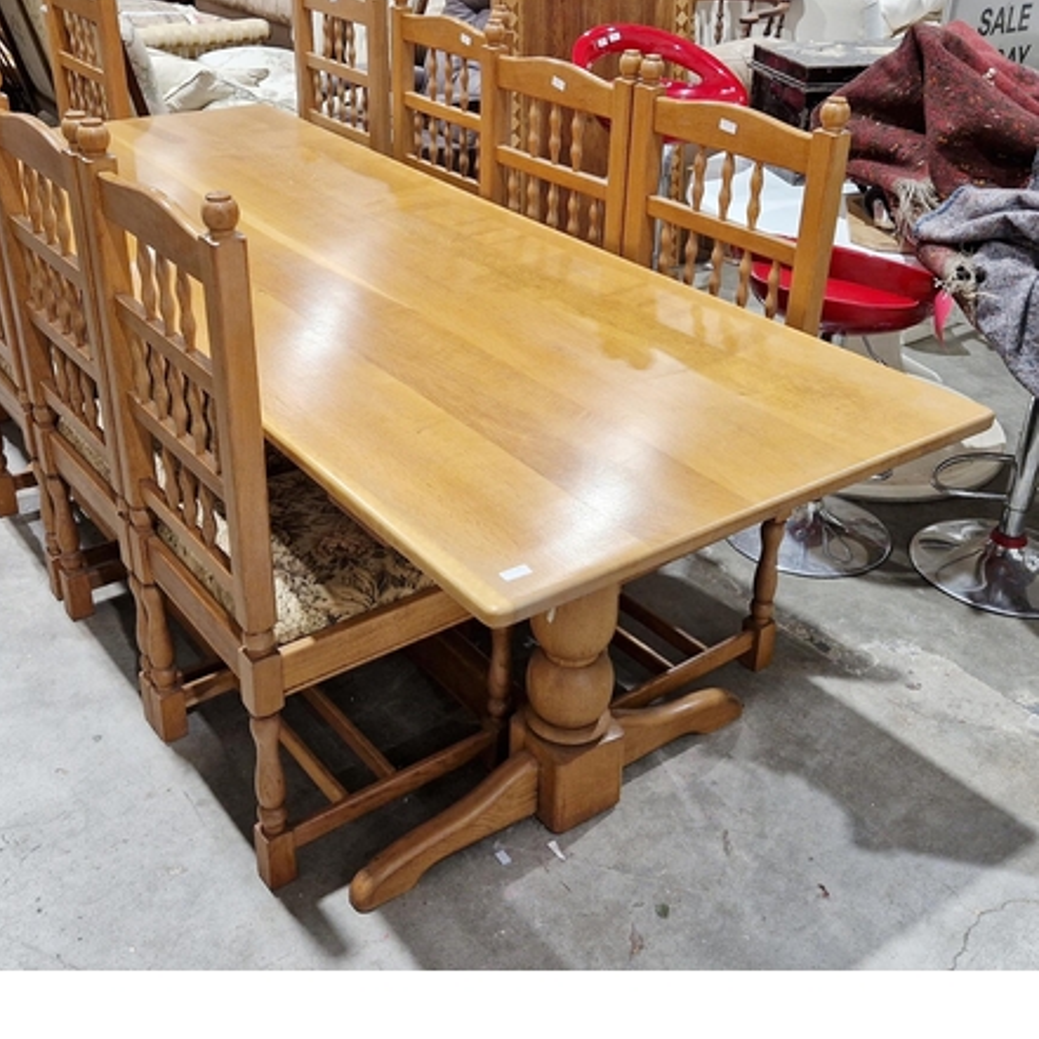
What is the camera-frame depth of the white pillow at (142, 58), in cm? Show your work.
Opposite edges: (124, 13), (158, 114)
Actual size parallel to the image plane ≈ 29.9 cm
Size in pixels = √((158 - 124)² + (114 - 13)²) = 107 px
Focal length ≈ 1200 px
Depth = focal length · actual size / size in pixels = 1200 · 29.9 / 107 = 335.3 cm
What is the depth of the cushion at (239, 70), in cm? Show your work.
Opposite edges: (201, 56), (296, 86)
Actual size parallel to the image plane ≈ 35.3 cm
Size in pixels = √((296 - 201)² + (86 - 56)²) = 100 px
Depth = focal length · actual size / size in pixels = 1200 · 35.3 / 100 = 423.6 cm
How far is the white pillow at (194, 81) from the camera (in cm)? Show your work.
Opposite edges: (156, 88), (231, 88)
Actual size parallel to the image plane ≈ 22.7 cm
Size in pixels = 231 - 156 = 75 px
Depth = focal length · actual size / size in pixels = 1200 · 22.7 / 75 = 363.2 cm
